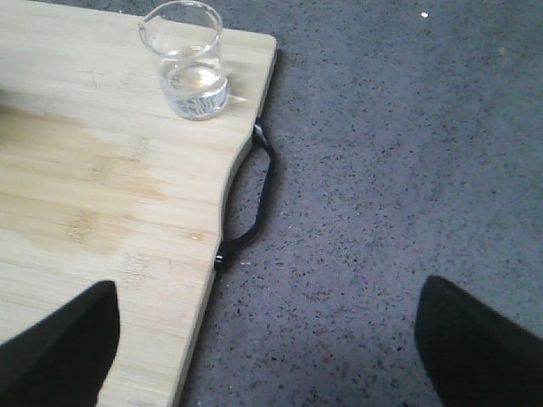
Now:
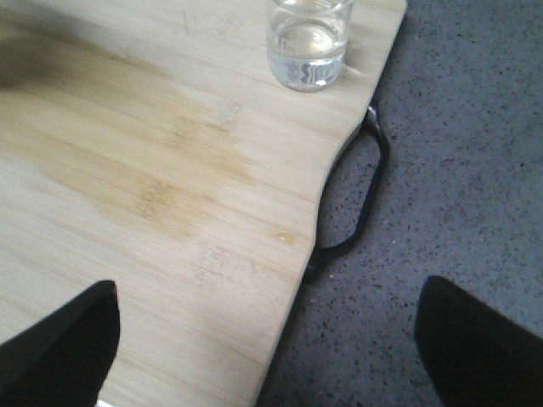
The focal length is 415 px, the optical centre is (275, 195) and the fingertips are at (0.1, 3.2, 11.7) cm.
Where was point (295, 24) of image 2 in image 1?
[183, 68]
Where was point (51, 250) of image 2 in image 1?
out of view
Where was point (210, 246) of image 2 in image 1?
[132, 254]
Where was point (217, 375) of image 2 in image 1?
[148, 354]
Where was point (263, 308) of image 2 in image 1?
[181, 294]
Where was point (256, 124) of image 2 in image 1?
[162, 151]
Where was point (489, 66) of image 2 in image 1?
[350, 81]
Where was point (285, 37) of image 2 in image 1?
[176, 80]
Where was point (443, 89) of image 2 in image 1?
[316, 104]
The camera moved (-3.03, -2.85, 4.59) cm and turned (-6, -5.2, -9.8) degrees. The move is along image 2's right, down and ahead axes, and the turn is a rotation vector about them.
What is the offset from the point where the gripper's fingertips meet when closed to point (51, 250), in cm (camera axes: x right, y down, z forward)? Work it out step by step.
Match in image 1: out of view, so can't triangulate
Depth ≈ 19.9 cm
Right of the camera = (x - centre x) * depth / focal length = (51 - 275) * 19.9 / 415 = -10.7 cm
Down from the camera = (y - centre y) * depth / focal length = (250 - 195) * 19.9 / 415 = 2.6 cm
From the fingertips = (right, down, depth) - fingertips = (-10.7, 2.6, 19.9) - (0.1, 3.2, 11.7) = (-10.8, -0.6, 8.2) cm
Is that point where the fingertips would close? no
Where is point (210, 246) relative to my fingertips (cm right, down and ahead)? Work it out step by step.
Match in image 1: (132, 254)
Lens distortion: small
Corrected for the turn = (132, 254) rotated by (6, 5.2, 9.8) degrees = (170, 188)
Parallax in y = 188 - 246 = -58 px
Pixels from centre = 188 - 195 = -7 px
Depth = (focal length * move down - pixels from centre * move ahead) / parallax = (415 * (-2.85) - (-7) * 4.59) / (-58) = (-1182.75 - (-32.13)) / (-58) = -1150.62 / (-58) = 19.8 cm
Right of the camera = (x - centre x) * depth / focal length = (210 - 275) * 19.8 / 415 = -3.1 cm
Down from the camera = (y - centre y) * depth / focal length = (246 - 195) * 19.8 / 415 = 2.4 cm
From the fingertips = (right, down, depth) - fingertips = (-3.1, 2.4, 19.8) - (0.1, 3.2, 11.7) = (-3.2, -0.8, 8.1) cm
Is that point where the fingertips would close? no
